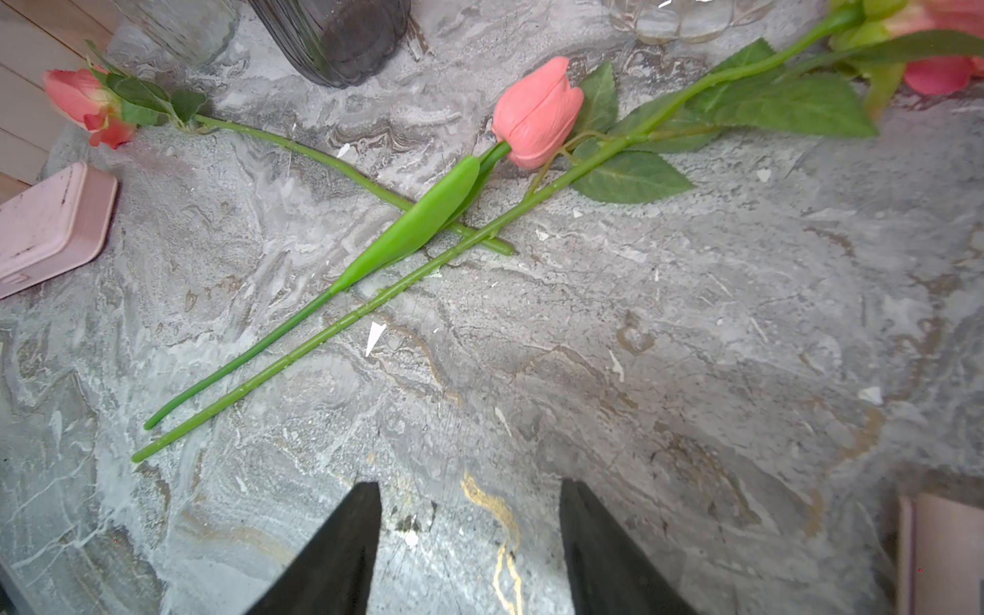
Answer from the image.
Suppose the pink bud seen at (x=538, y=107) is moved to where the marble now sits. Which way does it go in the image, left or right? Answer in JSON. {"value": "right"}
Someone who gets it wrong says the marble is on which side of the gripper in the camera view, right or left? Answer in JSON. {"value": "left"}
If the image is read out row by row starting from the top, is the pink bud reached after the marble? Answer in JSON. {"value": "no"}
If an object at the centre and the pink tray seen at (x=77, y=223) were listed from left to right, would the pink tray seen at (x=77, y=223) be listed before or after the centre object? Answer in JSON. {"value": "before"}
